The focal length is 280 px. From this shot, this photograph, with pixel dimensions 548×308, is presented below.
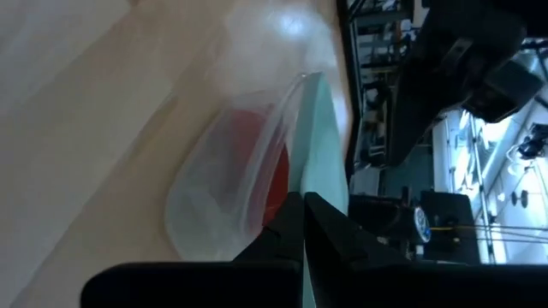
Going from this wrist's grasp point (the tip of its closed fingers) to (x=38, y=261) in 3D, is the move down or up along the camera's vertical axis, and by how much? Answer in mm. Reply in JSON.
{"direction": "down", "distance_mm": 23}

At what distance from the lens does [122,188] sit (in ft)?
0.459

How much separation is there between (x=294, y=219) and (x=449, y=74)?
226 mm

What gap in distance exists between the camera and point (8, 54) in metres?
0.098

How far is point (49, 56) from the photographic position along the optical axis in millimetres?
109

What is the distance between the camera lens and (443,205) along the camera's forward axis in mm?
2356

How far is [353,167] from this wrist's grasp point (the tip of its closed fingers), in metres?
0.592

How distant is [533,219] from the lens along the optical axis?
132.55 inches

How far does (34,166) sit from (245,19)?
193 mm

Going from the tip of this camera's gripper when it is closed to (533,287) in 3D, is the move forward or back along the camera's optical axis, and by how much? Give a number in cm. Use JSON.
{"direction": "back", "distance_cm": 7.4}

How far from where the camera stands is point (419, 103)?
250 mm

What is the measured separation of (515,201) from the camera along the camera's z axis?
11.588 ft

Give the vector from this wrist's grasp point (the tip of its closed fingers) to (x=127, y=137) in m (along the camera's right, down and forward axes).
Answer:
(-0.087, -0.028, 0.032)

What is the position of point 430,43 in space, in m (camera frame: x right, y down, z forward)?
(0.123, -0.090, 0.220)

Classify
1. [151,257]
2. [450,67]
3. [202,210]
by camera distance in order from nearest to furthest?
[151,257]
[202,210]
[450,67]

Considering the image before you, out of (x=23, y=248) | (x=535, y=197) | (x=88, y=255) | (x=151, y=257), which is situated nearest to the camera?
(x=23, y=248)

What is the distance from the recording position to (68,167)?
0.383 ft

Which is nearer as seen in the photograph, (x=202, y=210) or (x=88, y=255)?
(x=88, y=255)

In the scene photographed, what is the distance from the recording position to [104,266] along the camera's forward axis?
13.2cm

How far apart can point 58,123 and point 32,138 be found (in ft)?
0.036

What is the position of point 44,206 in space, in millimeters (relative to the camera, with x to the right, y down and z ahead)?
(-93, 20, 109)

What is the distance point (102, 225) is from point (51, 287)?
29mm

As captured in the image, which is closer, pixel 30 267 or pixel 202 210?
pixel 30 267

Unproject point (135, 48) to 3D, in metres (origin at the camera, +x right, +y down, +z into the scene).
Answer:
(-0.074, -0.056, 0.144)

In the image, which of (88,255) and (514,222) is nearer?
(88,255)

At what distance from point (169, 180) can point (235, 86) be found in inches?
3.97
